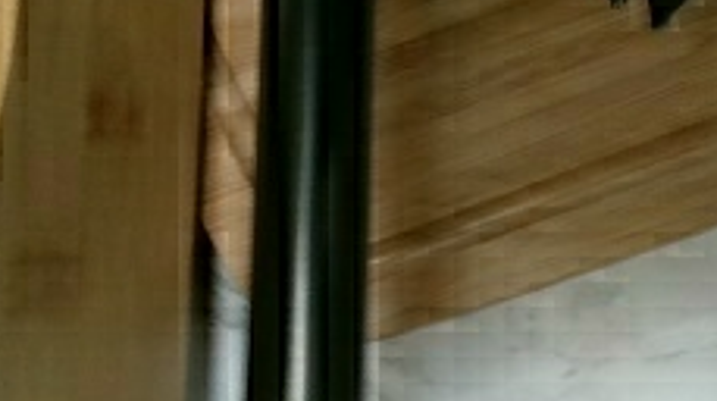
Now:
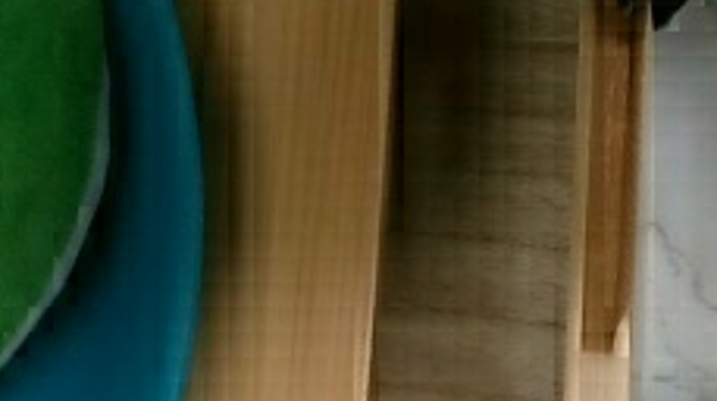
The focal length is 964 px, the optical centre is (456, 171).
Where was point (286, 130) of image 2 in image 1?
out of view
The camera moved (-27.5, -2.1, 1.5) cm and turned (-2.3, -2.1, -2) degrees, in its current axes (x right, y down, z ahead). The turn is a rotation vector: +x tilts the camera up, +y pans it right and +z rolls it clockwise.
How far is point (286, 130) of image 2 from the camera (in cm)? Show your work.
Match in image 1: out of view, so can't triangulate
Depth by eye ≈ 18.4 cm
